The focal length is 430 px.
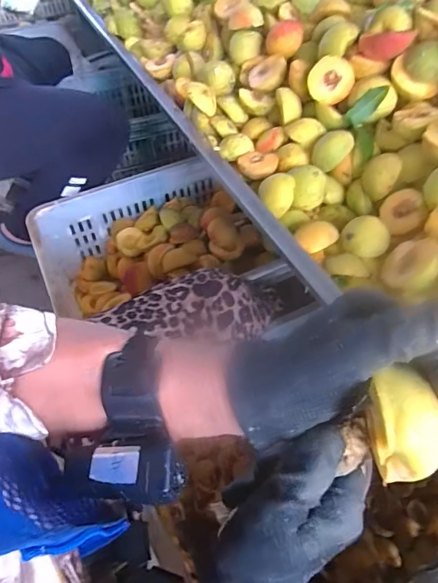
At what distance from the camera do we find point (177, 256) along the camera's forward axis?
0.751 m

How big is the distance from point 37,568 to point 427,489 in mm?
527

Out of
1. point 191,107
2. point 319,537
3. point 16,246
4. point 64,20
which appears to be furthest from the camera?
point 64,20

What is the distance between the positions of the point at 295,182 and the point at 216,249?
25.7 centimetres

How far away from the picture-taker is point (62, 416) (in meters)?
0.269

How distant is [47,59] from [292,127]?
890 millimetres

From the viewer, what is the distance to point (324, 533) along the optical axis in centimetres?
23.1

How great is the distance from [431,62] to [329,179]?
0.591 ft

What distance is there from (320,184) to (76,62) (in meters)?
1.180

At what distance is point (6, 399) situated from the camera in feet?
0.863

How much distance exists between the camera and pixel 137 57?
859mm

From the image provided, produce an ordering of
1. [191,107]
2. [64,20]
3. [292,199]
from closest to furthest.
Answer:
[292,199], [191,107], [64,20]

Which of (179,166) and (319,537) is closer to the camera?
(319,537)

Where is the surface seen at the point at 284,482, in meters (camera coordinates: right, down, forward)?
(0.037, 0.107, 0.235)

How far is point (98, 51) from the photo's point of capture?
144.2 centimetres

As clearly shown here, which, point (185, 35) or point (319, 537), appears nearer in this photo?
point (319, 537)

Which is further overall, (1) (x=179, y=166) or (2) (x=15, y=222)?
(2) (x=15, y=222)

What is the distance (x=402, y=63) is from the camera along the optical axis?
54.9 cm

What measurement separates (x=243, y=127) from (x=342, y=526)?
1.871 feet

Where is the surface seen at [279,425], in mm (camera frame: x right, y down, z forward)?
(34, 77, 241)

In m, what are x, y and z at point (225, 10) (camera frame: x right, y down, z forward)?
(0.011, -0.479, 0.736)

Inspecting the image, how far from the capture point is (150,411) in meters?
0.260

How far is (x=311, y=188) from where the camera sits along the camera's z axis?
528 mm
